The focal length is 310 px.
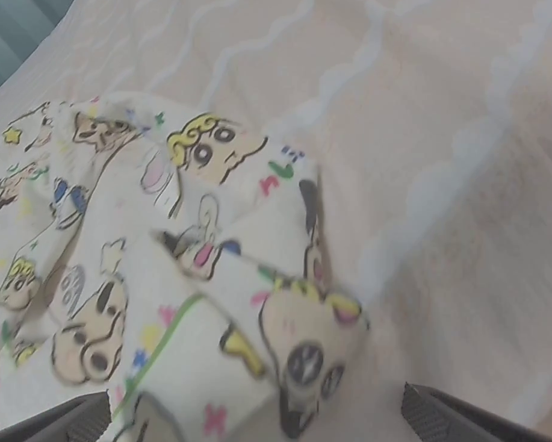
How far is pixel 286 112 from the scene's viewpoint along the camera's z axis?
160mm

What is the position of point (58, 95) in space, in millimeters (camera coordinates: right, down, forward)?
(-296, -179, 356)

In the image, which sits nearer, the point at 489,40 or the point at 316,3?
the point at 489,40

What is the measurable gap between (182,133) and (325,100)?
0.073 metres

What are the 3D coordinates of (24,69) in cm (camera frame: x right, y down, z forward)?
(-76.1, -48.5, 73.2)

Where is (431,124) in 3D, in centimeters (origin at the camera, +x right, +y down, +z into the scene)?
(6.6, -4.1, 12.3)

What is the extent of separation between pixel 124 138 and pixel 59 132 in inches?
2.31

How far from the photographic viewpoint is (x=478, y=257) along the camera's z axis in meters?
0.097

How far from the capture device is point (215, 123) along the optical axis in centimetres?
14.1

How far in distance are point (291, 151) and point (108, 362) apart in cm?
11.8

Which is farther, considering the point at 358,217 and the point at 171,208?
the point at 171,208

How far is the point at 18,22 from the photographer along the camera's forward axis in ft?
3.171

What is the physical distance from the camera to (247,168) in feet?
0.426

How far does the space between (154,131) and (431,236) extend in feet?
0.478

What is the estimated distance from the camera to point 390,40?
15.0cm

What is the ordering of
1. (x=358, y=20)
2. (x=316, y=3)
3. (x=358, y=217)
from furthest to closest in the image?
(x=316, y=3), (x=358, y=20), (x=358, y=217)

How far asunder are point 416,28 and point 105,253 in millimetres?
215

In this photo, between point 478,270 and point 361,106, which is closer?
point 478,270

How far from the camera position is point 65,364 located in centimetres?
10.8

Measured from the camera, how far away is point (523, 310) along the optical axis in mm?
88

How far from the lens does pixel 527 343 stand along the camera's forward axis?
0.087 m

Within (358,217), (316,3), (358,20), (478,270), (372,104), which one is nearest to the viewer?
(478,270)

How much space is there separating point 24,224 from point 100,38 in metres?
0.333
